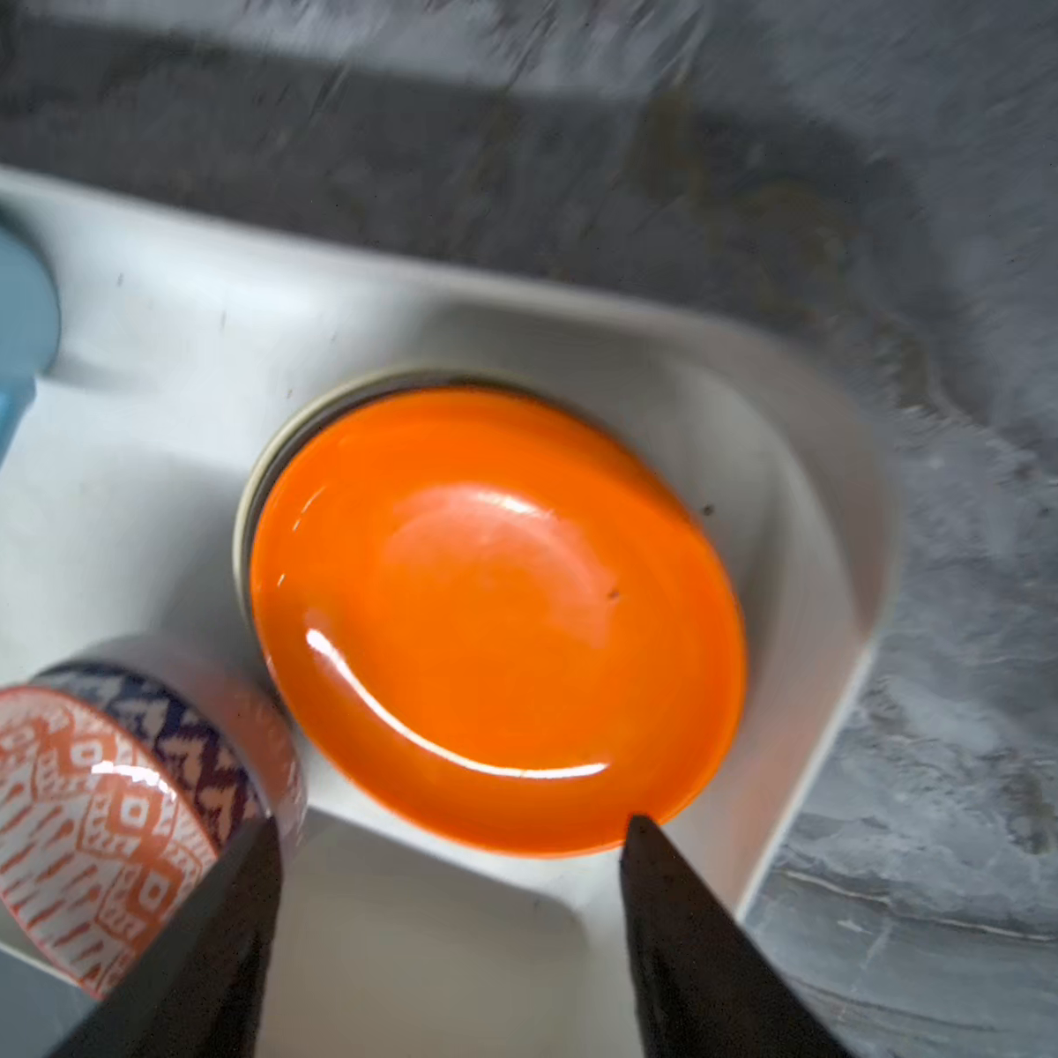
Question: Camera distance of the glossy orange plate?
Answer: 0.188 meters

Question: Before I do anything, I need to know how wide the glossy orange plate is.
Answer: 0.147 meters

